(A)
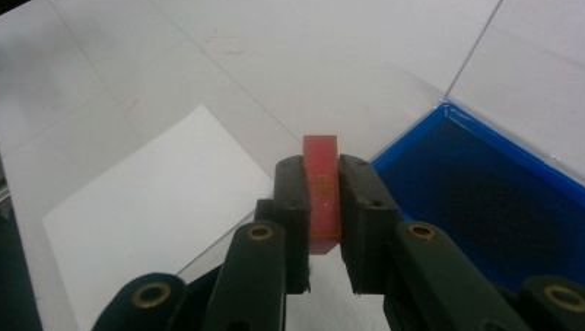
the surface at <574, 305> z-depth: 5.4 centimeters
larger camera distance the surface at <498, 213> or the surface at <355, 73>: the surface at <355, 73>
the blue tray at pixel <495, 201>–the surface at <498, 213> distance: 0.7 centimeters
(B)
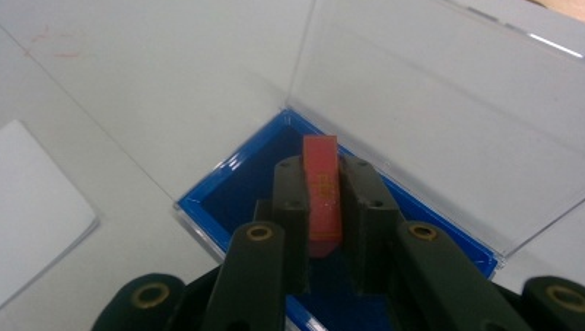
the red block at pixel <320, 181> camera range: 9.7 centimeters
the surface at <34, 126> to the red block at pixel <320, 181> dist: 21.4 centimeters
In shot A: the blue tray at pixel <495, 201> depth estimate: 16.7 centimeters
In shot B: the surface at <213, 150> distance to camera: 19.5 centimeters
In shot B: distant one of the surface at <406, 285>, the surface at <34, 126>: the surface at <34, 126>
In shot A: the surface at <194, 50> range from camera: 30.3 centimeters
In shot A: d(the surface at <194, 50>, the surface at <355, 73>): 15.7 centimeters
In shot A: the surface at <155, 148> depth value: 24.8 centimeters
